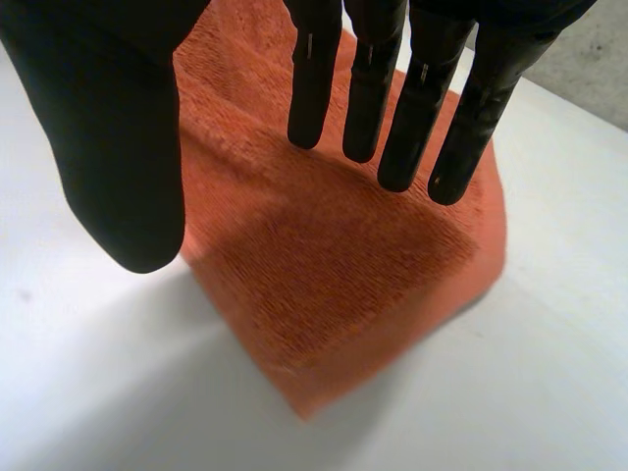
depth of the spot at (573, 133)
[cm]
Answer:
The depth is 50.8 cm.
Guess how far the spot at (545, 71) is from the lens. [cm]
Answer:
Around 60.7 cm.
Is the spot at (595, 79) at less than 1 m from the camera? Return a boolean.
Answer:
true
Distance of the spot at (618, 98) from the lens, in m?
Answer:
Roughly 0.562 m.
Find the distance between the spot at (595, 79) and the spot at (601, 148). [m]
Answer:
Estimated: 0.149 m.
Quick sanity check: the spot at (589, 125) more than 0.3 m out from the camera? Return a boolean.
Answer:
true
